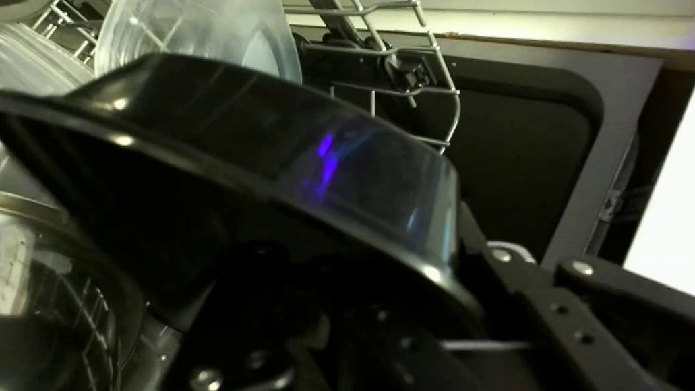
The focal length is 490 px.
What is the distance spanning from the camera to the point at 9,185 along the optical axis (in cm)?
23.9

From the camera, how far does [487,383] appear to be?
2.98 inches

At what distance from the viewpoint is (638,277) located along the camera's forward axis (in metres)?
0.118

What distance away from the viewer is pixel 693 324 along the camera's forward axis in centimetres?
9.9

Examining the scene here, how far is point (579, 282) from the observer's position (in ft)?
0.382

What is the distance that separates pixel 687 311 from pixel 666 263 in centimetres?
17.4

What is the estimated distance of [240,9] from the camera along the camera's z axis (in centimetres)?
31.4

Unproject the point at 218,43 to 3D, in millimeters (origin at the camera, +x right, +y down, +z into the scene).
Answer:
(-80, -95, 310)

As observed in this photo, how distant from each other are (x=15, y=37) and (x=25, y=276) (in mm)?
127

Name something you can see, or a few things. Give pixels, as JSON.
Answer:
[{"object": "black lunchbox", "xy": [246, 131]}]

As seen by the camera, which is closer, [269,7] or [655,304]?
[655,304]

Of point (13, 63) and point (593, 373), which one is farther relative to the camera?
point (13, 63)

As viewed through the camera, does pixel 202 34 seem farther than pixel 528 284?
Yes

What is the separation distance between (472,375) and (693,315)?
0.056 m

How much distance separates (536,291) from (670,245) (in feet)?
0.644

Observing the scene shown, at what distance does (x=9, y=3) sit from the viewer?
0.812 feet

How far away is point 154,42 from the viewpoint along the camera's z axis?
0.292 meters

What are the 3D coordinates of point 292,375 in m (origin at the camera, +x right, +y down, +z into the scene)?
(-0.010, 0.033, 0.091)
